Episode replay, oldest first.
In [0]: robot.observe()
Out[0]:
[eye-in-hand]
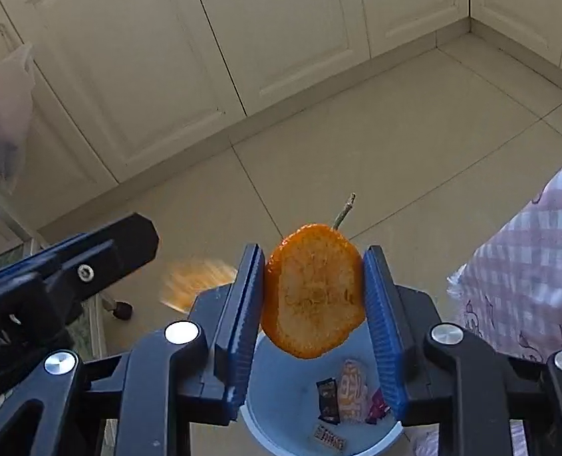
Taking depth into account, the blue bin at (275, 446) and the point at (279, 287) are 19.0 inches apart.
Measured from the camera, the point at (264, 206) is 42.2 inches away.
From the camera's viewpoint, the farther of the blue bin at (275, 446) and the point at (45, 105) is the point at (45, 105).
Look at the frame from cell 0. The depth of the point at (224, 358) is 3.2 inches.
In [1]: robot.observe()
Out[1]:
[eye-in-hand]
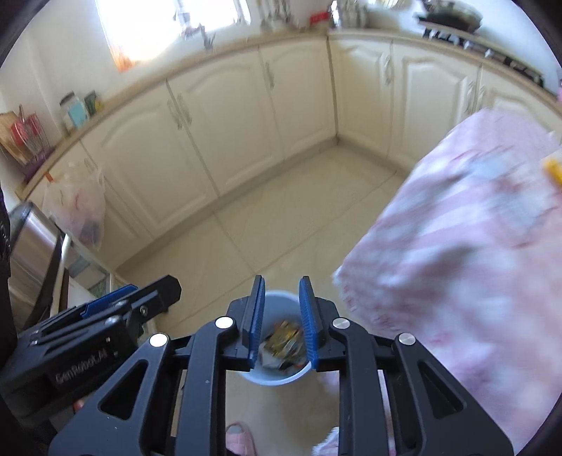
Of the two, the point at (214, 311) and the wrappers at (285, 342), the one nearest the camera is the wrappers at (285, 342).
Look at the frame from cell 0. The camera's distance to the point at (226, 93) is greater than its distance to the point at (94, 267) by 37.8 inches.
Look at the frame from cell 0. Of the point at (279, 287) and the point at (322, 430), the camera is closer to the point at (279, 287).
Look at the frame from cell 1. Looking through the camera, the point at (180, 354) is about 2.5 inches away.
